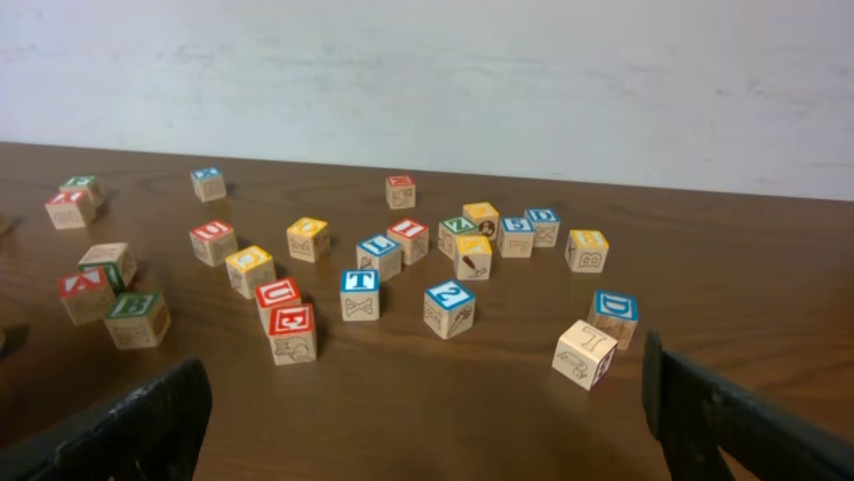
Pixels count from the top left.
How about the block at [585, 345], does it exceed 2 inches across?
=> No.
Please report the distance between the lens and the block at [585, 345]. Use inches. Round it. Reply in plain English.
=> In this image, the depth of the block at [585, 345] is roughly 12 inches.
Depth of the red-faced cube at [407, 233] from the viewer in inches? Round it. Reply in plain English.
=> Measured from the camera, the red-faced cube at [407, 233] is 16 inches away.
